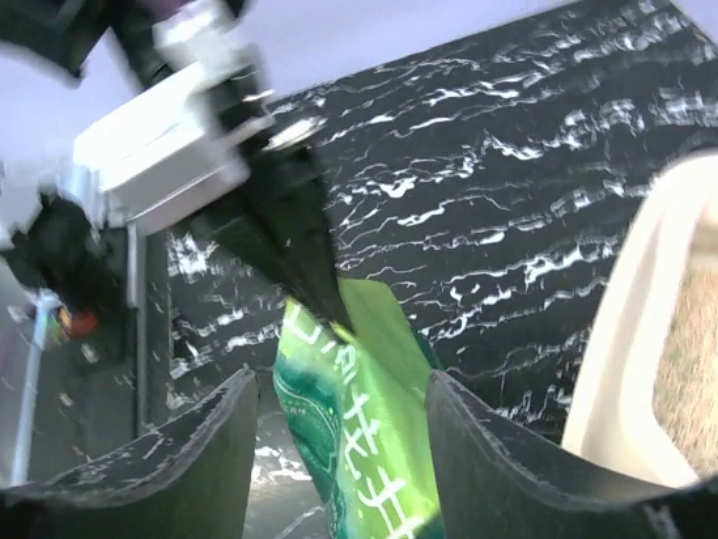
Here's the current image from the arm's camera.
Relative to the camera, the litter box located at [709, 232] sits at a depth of forty-two centimetres.
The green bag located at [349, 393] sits fourteen centimetres from the gripper's fingertips.
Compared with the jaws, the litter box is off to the right.
